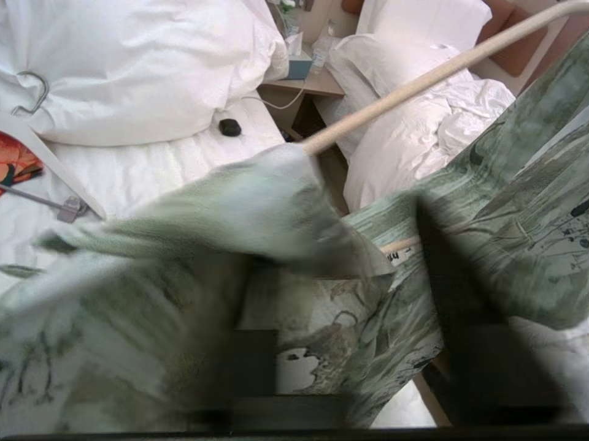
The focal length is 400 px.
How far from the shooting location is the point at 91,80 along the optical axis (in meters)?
0.790

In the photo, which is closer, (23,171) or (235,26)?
(23,171)

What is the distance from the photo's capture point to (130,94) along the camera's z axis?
32.39 inches

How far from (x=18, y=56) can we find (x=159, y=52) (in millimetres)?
245

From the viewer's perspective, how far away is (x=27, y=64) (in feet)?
2.500

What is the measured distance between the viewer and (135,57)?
800 millimetres

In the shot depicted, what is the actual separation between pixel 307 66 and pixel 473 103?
67.1 centimetres

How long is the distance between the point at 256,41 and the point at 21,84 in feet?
1.809

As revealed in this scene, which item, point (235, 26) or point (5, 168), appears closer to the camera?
point (5, 168)

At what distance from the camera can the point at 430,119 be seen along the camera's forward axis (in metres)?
1.377

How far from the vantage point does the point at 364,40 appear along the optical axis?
5.255ft

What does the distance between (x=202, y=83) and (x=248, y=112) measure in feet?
0.911

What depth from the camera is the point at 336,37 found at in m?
1.751

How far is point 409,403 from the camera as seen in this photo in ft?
2.325

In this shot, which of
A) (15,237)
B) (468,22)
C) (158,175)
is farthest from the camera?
(468,22)

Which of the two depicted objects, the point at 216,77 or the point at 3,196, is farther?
the point at 216,77

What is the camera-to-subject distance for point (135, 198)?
0.823 m

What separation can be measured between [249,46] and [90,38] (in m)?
0.387

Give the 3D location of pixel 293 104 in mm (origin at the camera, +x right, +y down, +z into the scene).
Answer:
(-3, -478, 1654)

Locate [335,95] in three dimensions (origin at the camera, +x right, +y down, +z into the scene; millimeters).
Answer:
(172, -522, 1674)

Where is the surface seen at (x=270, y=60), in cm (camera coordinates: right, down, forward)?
(-6.5, -44.5, 111.6)

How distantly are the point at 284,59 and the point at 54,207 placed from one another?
31.18 inches

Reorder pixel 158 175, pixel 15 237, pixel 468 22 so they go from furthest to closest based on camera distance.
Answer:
1. pixel 468 22
2. pixel 158 175
3. pixel 15 237
